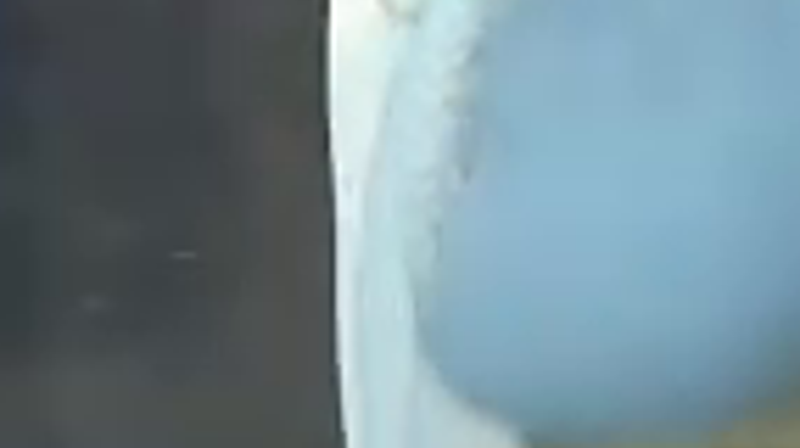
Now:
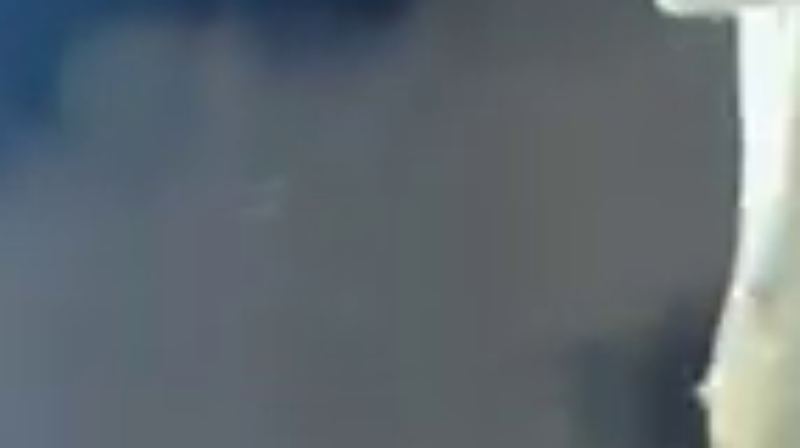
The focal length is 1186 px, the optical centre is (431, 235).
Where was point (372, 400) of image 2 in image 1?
out of view
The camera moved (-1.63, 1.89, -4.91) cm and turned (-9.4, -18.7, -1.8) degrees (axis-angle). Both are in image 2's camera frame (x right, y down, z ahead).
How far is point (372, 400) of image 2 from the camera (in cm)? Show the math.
Match in image 1: out of view, so can't triangulate
Depth ≈ 28.2 cm
